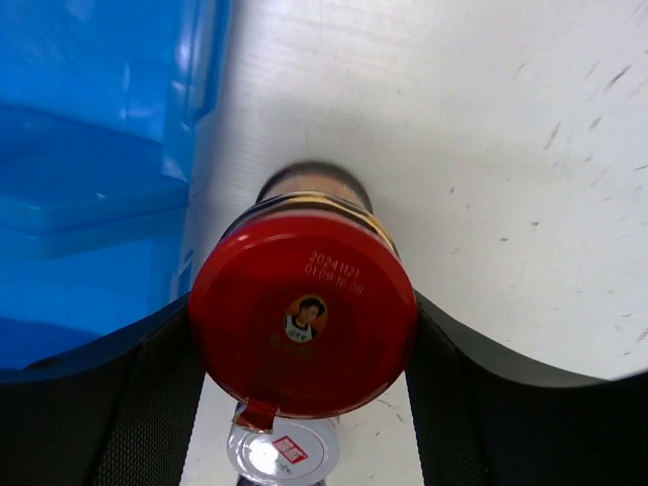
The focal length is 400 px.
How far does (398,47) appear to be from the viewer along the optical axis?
21.6 cm

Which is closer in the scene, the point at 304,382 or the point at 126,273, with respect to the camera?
the point at 304,382

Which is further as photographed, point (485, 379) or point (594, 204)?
point (594, 204)

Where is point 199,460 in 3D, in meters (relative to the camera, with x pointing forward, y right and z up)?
(0.353, -0.112, -0.190)

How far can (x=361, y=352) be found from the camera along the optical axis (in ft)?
0.39

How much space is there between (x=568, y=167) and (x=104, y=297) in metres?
0.32

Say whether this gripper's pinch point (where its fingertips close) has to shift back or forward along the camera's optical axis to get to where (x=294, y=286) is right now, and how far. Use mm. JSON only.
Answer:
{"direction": "back", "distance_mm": 38}

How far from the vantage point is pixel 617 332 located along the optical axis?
11.67 inches

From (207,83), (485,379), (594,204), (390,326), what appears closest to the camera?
(485,379)

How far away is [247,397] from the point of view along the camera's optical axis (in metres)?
0.12

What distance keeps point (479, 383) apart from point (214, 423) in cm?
31.5

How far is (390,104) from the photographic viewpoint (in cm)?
22.8

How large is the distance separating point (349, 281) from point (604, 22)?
21.8 cm

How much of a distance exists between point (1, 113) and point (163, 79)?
8.7cm

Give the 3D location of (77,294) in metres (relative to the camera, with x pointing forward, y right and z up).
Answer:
(0.277, -0.174, -0.032)

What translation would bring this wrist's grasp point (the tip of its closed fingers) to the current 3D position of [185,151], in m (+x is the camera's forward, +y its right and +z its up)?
(0.036, -0.059, 0.062)

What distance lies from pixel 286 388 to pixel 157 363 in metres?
0.04

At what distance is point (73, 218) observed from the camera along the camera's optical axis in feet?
0.49

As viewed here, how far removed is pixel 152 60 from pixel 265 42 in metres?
0.06

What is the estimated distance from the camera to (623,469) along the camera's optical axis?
4.3 centimetres

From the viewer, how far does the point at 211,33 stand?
177 millimetres

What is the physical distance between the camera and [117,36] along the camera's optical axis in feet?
0.69

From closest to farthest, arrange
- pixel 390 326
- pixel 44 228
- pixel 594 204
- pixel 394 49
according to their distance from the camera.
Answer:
pixel 390 326
pixel 44 228
pixel 394 49
pixel 594 204

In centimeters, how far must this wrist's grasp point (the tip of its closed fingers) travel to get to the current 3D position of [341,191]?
6.8

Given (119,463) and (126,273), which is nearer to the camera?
(119,463)

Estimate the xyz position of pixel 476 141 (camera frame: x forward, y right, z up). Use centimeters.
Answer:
(23.7, 9.1, 6.5)

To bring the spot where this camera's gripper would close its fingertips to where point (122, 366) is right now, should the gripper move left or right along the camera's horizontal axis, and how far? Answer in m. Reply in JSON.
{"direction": "left", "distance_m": 0.035}
